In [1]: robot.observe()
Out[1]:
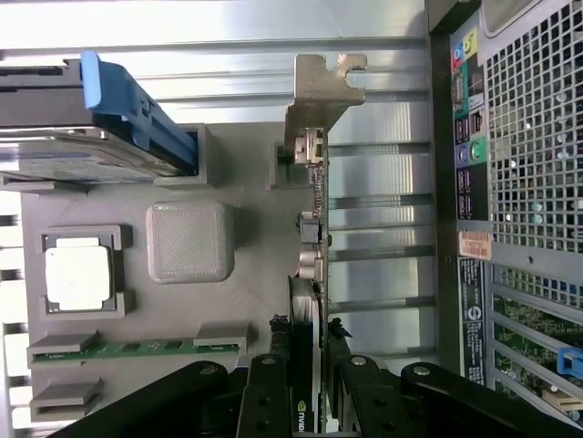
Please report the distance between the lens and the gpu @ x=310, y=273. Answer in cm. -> 15.2 cm
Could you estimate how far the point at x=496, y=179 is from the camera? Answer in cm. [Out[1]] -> 21.5 cm
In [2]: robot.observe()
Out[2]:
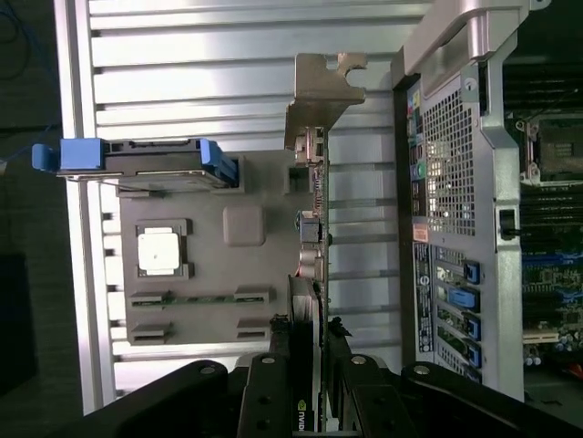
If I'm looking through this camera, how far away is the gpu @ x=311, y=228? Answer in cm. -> 15.1 cm
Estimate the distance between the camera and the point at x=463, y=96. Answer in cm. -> 24.4 cm
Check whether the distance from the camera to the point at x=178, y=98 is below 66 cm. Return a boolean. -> True
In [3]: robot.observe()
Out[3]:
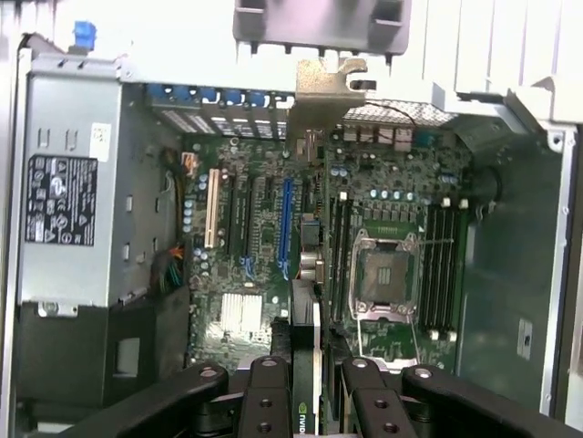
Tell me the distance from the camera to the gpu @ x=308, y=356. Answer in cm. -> 13.3 cm
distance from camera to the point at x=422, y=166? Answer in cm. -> 40.5 cm
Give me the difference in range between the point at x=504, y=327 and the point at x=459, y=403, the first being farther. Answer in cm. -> 23.6 cm
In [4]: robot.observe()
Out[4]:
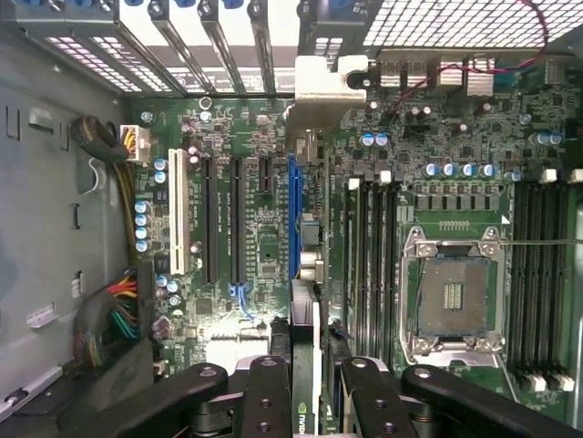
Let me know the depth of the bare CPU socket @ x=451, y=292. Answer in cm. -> 26.2 cm
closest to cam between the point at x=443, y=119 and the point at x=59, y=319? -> The point at x=59, y=319
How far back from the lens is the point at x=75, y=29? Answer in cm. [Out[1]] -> 26.5 cm
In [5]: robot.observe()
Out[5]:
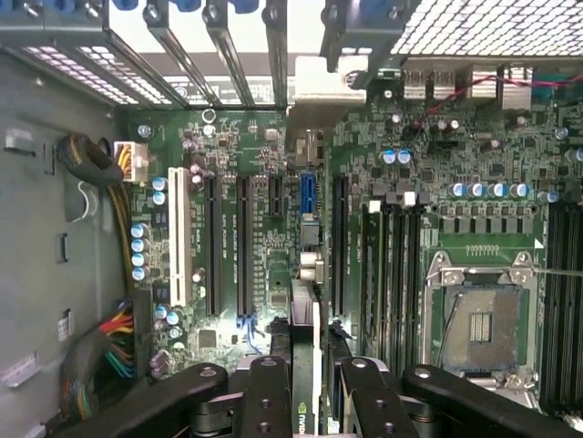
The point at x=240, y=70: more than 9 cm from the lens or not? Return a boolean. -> True
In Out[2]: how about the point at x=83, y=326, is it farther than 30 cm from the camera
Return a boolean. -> True
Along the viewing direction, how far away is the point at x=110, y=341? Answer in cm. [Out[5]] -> 19.5 cm
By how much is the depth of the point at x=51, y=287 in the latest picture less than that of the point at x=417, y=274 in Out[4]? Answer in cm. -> 9.3 cm
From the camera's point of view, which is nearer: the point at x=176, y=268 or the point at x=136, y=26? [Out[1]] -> The point at x=176, y=268
